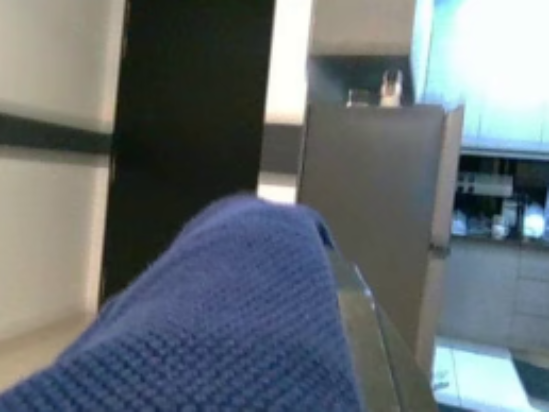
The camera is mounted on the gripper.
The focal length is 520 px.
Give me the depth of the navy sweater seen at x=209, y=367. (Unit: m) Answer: 0.06 metres
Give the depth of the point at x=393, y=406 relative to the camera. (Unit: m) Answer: 0.07 metres
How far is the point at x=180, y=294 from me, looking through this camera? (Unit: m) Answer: 0.07 metres
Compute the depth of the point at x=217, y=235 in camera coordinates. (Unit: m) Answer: 0.08 metres
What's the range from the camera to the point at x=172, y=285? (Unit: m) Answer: 0.07 metres
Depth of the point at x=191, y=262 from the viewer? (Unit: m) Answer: 0.07 metres
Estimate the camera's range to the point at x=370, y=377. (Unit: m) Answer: 0.07 metres
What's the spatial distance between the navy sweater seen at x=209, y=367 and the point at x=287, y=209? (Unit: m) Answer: 0.04 metres
